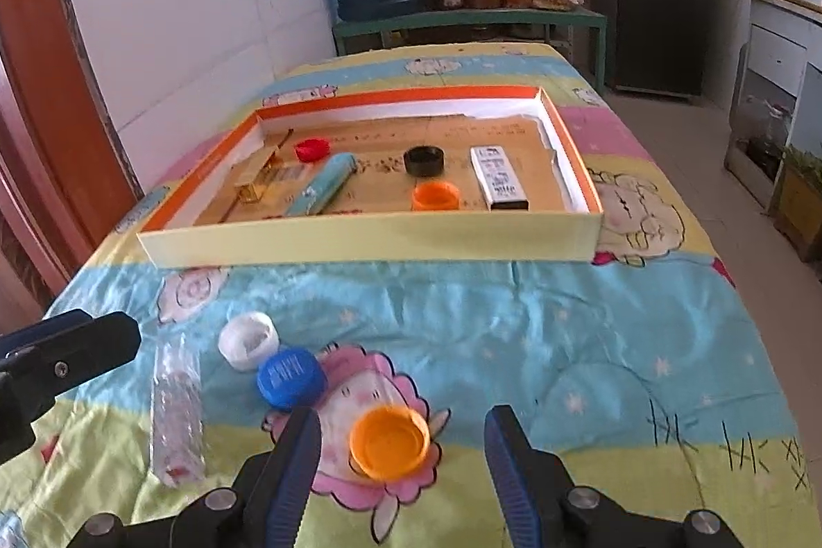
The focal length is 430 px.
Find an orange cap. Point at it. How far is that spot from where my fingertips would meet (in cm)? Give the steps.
Where the fingertips would meet: pixel (410, 423), depth ≈ 12.9 cm
Orange cap: pixel (388, 440), depth ≈ 16.3 cm
Forward = object depth − fingertip depth = 16.3 − 12.9 = 3.4 cm
Right of the fingertips ≈ -0.8 cm
Down from the fingertips ≈ 1.7 cm
Total distance = √(forward² + right² + down²) = √(3.4² + (-0.8)² + 1.7²) = 3.9 cm
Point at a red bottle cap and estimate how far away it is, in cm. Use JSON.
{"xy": [315, 148], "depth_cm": 34.4}
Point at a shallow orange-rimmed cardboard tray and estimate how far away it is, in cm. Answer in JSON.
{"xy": [346, 233], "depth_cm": 23.5}
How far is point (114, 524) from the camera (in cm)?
6.2
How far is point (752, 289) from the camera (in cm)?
85.6
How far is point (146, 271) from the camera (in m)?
0.279
